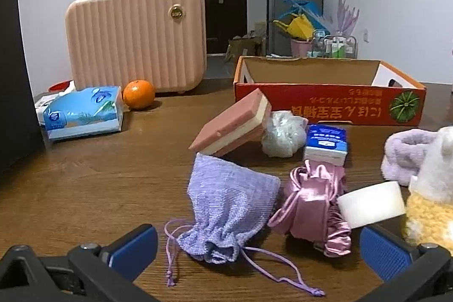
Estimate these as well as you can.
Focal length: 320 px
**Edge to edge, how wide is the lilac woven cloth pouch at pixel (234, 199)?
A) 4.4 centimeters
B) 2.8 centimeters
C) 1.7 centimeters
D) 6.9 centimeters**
D

